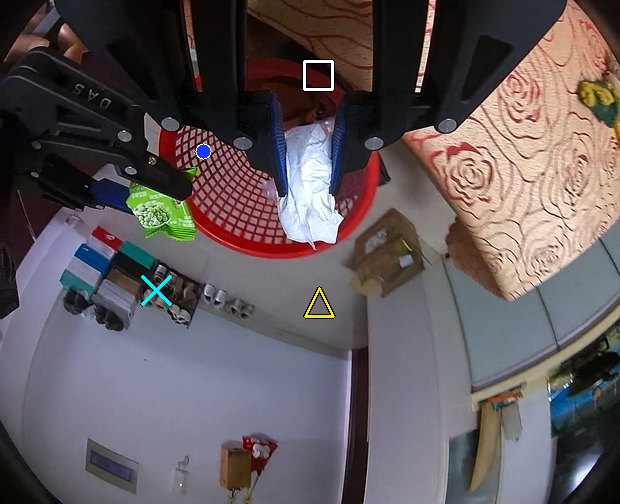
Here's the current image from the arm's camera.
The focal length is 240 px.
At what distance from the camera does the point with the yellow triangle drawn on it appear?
Roughly 158.4 cm

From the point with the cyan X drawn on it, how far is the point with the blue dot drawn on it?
Roughly 146.1 cm

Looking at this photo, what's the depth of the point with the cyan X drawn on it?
Roughly 132.3 cm

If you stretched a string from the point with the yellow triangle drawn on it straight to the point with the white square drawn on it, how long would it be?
Roughly 153.6 cm

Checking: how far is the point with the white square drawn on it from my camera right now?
Roughly 13.2 cm

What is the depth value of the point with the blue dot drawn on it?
Roughly 23.9 cm

